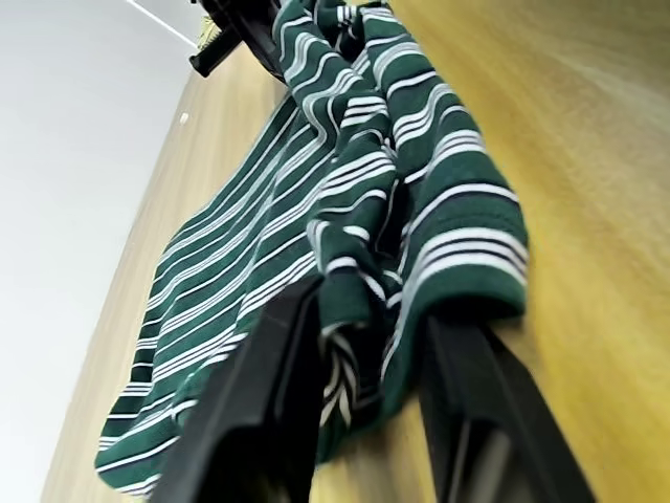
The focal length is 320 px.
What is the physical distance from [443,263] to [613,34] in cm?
8.8

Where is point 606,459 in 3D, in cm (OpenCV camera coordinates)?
(5.3, 3.8, 6.3)

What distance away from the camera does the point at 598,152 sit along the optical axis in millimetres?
83

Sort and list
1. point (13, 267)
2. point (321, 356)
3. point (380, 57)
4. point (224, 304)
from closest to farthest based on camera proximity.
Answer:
point (321, 356) → point (380, 57) → point (224, 304) → point (13, 267)

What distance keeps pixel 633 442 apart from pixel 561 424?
13 mm

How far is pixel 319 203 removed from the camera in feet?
0.42

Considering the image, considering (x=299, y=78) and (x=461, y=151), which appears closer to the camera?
(x=461, y=151)

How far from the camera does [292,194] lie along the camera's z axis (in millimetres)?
183

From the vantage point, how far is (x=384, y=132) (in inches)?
5.32

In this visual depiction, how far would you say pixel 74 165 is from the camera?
0.64m

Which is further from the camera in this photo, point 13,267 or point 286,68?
point 13,267

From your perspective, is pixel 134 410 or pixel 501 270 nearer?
pixel 501 270

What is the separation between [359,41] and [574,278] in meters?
0.17

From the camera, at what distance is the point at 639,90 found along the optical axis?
0.08 m

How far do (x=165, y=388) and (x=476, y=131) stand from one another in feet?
0.73

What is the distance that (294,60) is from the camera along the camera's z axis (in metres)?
0.19

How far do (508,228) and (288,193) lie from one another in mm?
131

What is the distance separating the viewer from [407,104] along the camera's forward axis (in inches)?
5.08

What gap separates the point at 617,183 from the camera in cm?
7.7

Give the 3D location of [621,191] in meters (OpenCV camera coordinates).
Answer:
(0.068, -0.019, 0.076)

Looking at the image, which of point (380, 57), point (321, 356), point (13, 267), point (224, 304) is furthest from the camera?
point (13, 267)

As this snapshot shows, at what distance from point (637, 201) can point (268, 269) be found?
0.14 metres

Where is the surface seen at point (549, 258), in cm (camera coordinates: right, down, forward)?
(5.4, -0.3, 8.2)
